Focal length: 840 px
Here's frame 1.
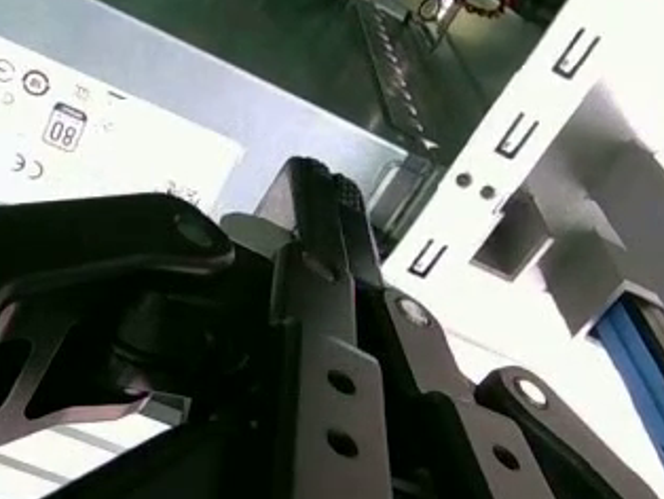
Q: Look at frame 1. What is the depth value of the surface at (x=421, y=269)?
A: 215mm
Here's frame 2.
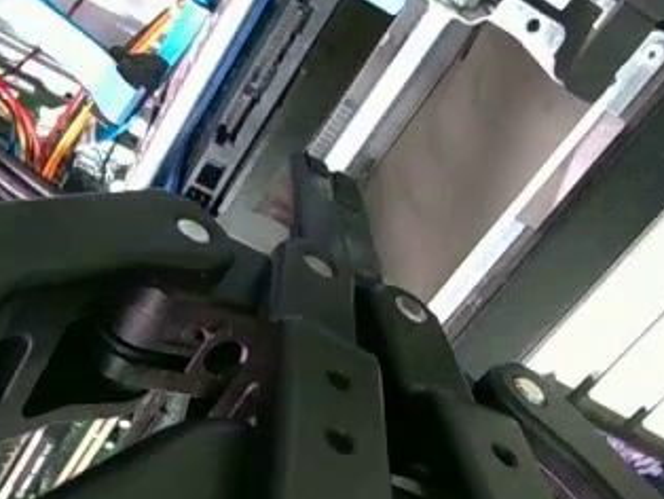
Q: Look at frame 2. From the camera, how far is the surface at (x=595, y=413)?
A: 456mm
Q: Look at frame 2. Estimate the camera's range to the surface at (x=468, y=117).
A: 303mm
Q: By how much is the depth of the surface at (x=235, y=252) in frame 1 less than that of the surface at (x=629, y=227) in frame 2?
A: 78mm
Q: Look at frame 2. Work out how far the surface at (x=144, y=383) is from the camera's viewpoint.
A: 111mm
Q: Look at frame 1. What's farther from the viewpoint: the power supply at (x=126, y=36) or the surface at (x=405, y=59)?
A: The surface at (x=405, y=59)
